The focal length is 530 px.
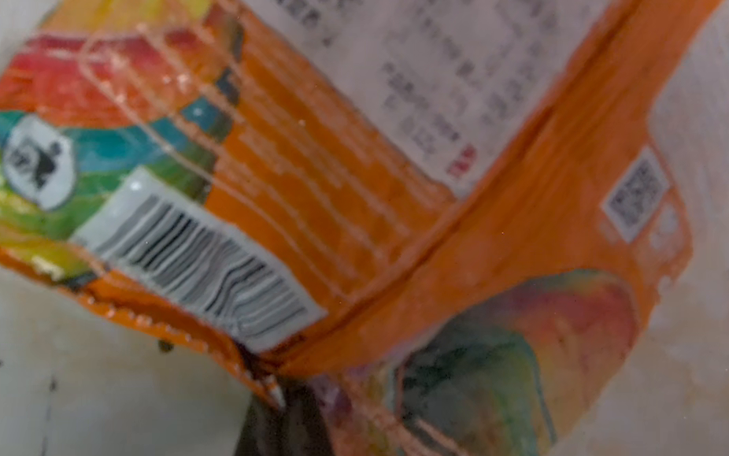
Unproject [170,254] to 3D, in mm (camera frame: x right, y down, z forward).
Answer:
(-29, 4, 77)

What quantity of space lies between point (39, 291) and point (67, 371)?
14 mm

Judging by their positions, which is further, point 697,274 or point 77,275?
point 697,274

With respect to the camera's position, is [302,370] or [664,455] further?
[664,455]

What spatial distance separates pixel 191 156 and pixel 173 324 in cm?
2.7

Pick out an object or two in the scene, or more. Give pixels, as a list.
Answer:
- small orange packet (447, 31)

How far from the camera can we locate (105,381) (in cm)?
8.8

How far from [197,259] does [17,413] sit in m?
0.037

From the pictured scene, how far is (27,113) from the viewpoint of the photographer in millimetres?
65

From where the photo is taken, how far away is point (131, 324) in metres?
0.082

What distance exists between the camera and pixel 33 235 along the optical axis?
0.230 feet

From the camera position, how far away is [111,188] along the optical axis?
70 mm

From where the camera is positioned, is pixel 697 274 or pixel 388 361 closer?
pixel 388 361

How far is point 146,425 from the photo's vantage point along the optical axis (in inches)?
3.71

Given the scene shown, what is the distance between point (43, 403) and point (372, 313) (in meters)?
0.055

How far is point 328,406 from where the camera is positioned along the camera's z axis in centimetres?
10.0

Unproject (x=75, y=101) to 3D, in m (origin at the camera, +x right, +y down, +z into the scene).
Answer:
(-0.040, -0.016, 0.066)

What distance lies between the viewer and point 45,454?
0.087 meters
